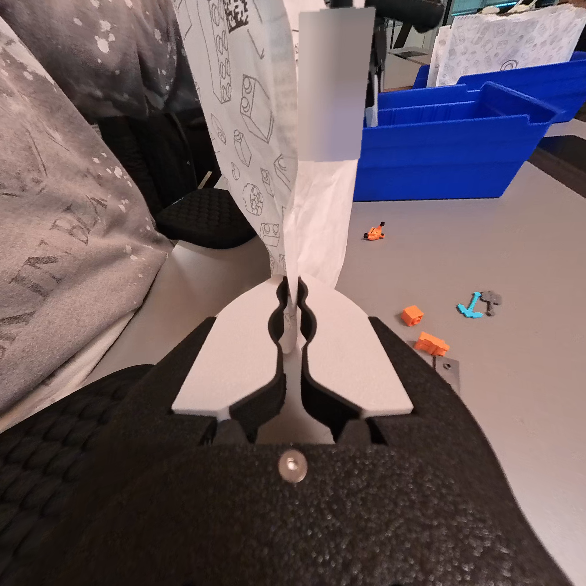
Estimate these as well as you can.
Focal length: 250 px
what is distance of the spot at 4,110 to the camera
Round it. 19 centimeters.
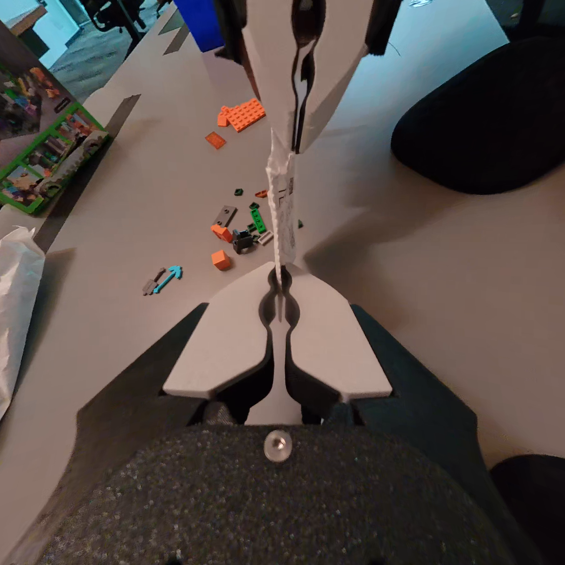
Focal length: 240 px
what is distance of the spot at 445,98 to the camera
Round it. 22 centimeters.
